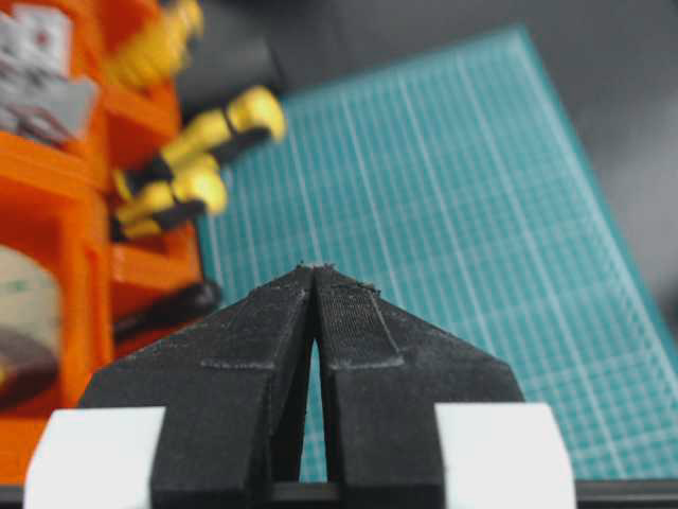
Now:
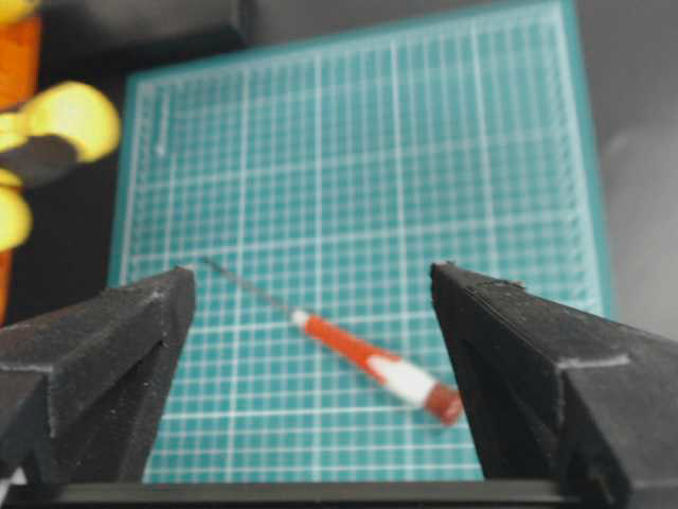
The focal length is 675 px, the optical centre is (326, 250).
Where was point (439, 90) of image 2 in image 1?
[445, 112]
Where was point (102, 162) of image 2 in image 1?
hidden
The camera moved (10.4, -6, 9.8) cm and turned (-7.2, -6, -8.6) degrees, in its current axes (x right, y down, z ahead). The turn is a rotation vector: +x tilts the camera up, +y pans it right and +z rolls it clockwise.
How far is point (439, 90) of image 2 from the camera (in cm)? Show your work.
In image 1: (445, 112)
Lens distortion: small
Corrected for the turn = (445, 112) rotated by (7.2, 6, 8.6) degrees = (552, 42)
Parallax in x = 552 - 439 = 113 px
Pixels from centre = 552 - 326 = 226 px
Depth = (focal length * move right - pixels from centre * move ahead) / parallax = (675 * 10.4 - 226 * 9.8) / 113 = (7020 - 2214.8) / 113 = 4805.2 / 113 = 42.5 cm
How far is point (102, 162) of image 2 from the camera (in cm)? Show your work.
In image 1: hidden, so can't triangulate
Estimated depth: about 47.5 cm
